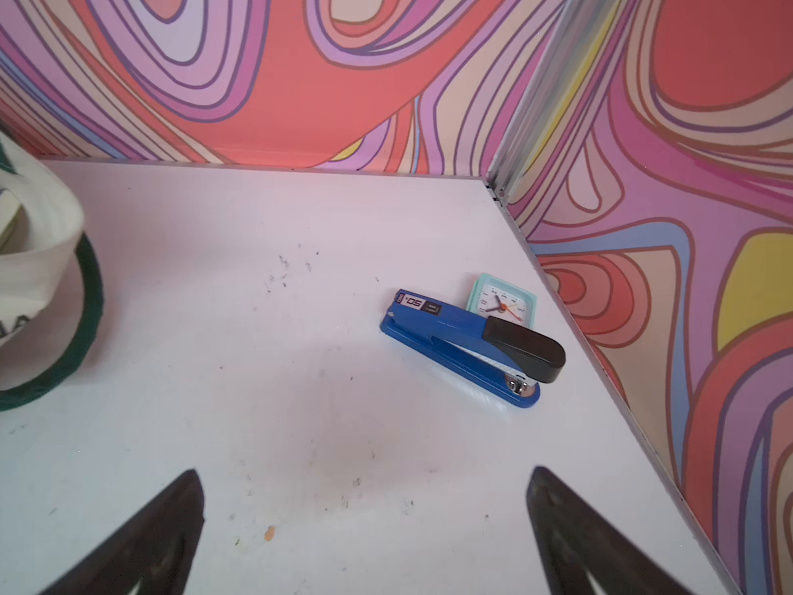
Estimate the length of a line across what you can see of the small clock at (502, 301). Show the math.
Actual span: about 6.7 cm
Opposite edges: (471, 289), (534, 313)
Span in pixels = sqrt((534 - 471)^2 + (313 - 289)^2) = 67 px
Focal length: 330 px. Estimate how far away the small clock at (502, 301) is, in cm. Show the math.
Depth = focal length * actual span / span in pixels = 330 * 6.7 / 67 = 33.0 cm
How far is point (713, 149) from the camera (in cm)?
28.2
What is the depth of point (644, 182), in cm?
33.7
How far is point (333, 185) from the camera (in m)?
0.446
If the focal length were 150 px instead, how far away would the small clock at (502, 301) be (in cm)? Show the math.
Depth = focal length * actual span / span in pixels = 150 * 6.7 / 67 = 15.0 cm
